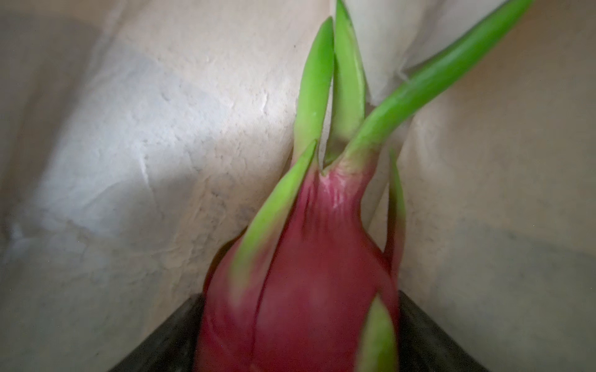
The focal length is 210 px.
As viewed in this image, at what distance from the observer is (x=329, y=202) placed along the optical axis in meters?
0.078

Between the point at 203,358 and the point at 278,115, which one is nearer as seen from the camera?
the point at 203,358

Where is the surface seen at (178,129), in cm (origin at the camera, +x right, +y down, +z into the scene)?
(-4.8, -2.1, 8.4)

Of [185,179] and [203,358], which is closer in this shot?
[203,358]

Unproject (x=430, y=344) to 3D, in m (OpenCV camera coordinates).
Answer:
(0.041, 0.047, 0.065)

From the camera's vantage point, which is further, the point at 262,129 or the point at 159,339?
the point at 262,129

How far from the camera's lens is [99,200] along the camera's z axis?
0.081 metres

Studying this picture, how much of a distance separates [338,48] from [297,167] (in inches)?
1.86

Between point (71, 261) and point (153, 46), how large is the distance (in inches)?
3.33

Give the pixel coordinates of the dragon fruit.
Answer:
[307, 283]

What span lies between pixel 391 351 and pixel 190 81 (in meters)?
0.117

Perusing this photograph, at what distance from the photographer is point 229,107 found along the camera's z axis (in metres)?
0.088

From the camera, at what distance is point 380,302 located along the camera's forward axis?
0.231ft

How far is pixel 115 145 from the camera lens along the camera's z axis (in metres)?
0.079

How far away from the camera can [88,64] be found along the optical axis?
0.235 ft

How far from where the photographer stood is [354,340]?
65mm

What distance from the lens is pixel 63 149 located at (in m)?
0.074
